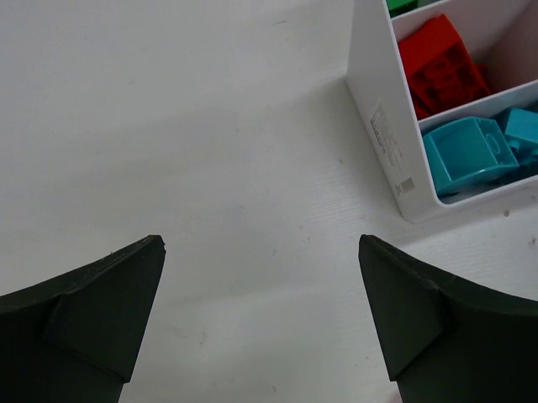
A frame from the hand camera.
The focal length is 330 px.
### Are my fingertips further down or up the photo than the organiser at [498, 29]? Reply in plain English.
The fingertips are further down in the photo.

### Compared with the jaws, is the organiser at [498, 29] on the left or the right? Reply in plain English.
That's right.

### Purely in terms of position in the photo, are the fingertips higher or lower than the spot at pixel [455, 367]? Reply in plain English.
In the photo, the fingertips appear higher than the spot at pixel [455, 367].

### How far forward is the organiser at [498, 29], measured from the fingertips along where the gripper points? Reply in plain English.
Something like 13.0 cm.

